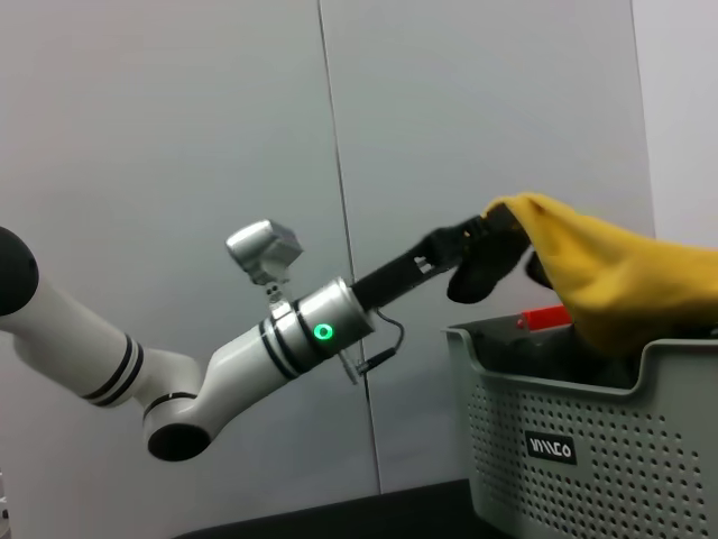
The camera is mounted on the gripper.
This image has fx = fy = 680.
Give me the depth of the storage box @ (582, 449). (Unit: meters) 0.517 m
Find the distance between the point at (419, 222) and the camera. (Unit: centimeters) 82.0 cm
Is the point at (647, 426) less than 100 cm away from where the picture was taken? yep
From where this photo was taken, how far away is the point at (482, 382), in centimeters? 62.4 cm
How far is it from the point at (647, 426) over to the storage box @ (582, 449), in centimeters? 6.9 cm
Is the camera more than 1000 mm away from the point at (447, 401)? nope
